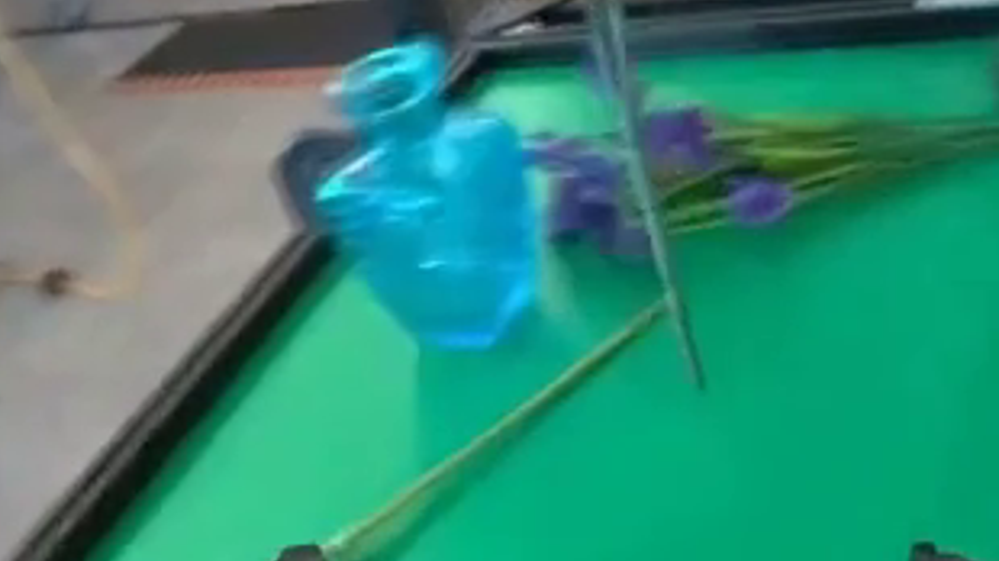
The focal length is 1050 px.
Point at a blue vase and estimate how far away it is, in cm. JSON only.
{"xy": [426, 207], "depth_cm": 41.9}
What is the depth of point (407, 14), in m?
2.46
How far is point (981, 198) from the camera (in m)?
0.46
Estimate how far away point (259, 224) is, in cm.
247.3
